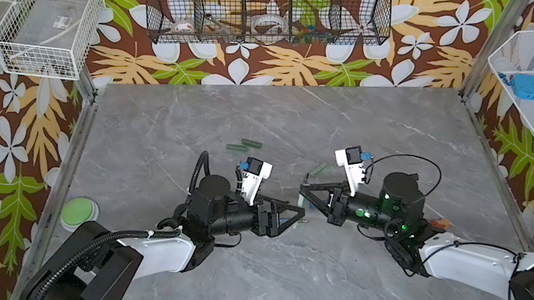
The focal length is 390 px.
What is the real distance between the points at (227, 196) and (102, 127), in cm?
61.5
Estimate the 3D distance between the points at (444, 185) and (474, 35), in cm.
43.6
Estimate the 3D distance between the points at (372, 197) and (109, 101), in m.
0.862
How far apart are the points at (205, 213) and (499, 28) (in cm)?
94.1
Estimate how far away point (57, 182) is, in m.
1.080
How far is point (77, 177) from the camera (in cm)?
103.8
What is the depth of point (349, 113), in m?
1.175
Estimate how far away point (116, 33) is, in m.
1.103
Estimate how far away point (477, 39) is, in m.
1.119
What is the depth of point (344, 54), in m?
1.169
